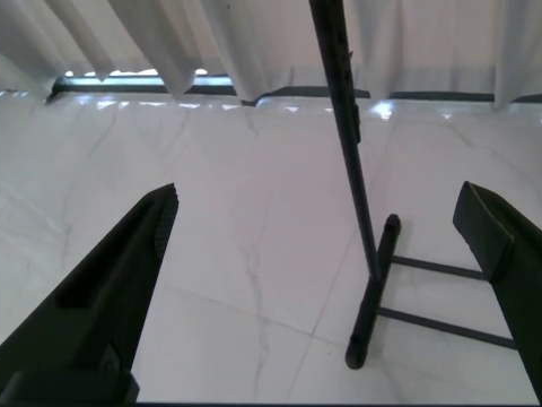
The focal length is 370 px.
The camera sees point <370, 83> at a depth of 128.9cm.
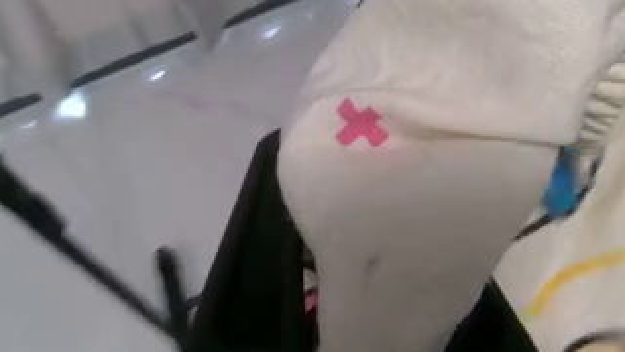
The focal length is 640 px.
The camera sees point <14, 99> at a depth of 150.9cm.
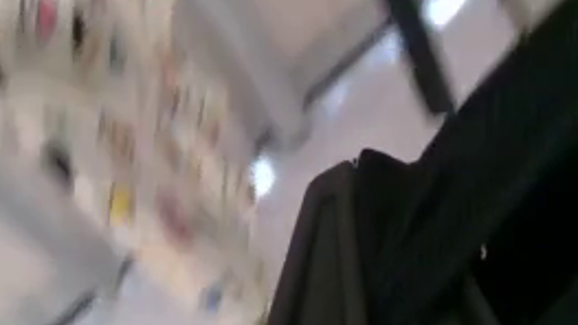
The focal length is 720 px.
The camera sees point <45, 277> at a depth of 148.7cm.
